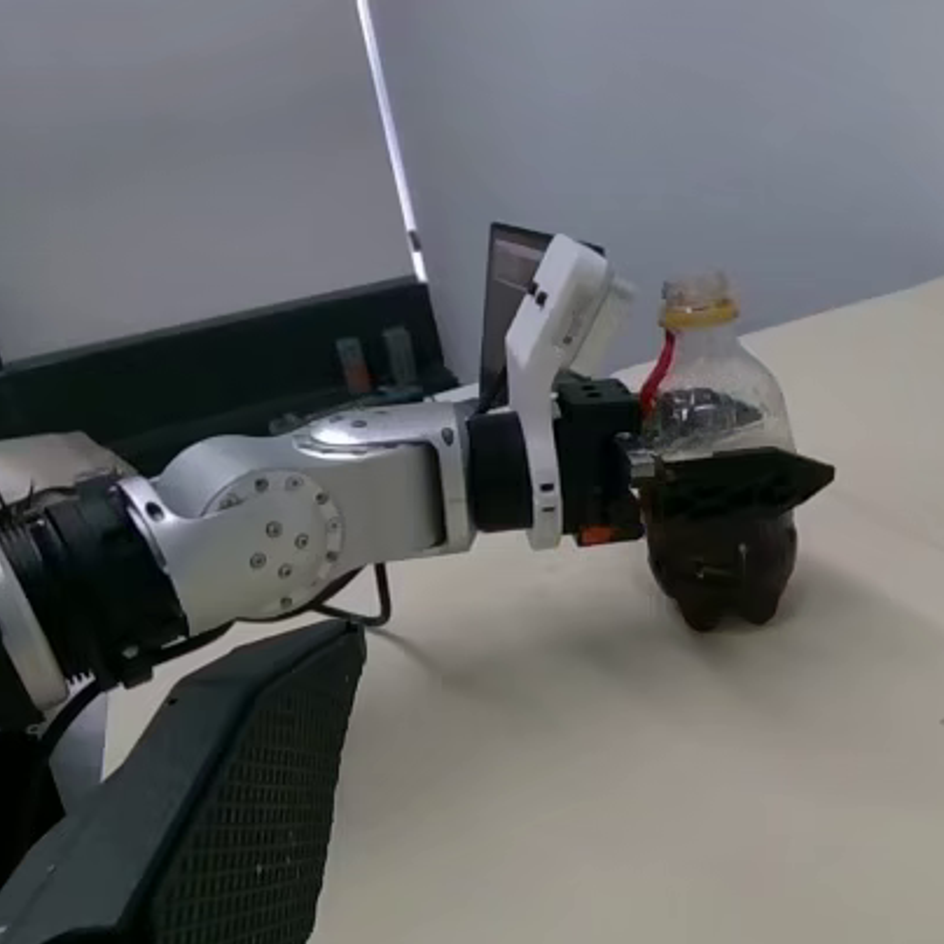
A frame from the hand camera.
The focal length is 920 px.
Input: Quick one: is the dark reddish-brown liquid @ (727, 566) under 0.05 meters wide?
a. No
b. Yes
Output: a
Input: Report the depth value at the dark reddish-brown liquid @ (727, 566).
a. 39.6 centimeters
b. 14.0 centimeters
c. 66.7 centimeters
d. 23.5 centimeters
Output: a
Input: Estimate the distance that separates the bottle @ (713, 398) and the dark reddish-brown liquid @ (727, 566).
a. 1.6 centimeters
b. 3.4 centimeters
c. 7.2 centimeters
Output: c
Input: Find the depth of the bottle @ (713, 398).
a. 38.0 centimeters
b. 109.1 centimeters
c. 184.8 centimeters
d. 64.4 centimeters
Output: a
